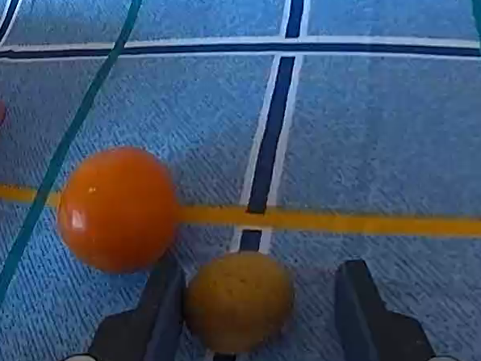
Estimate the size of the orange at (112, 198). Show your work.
Actual size ≈ 3.5 cm
Opposite edges: (100, 151), (133, 272)
Size in pixels = √((133 − 100)² + (272 − 151)²) = 125 px
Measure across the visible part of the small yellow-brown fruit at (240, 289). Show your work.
Actual size ≈ 2.6 cm
Opposite edges: (240, 251), (240, 354)
Size in pixels = 354 − 251 = 103 px
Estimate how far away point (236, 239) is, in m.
0.143
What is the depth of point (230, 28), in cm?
20.7
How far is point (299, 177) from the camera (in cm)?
15.3
